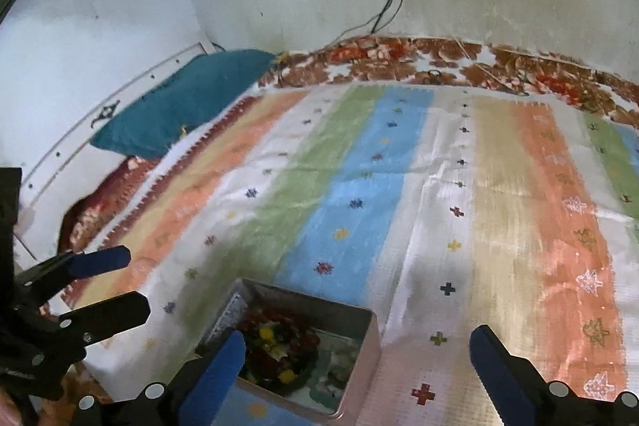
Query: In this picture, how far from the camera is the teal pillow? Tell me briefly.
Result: It's roughly 69.7 centimetres from the lens.
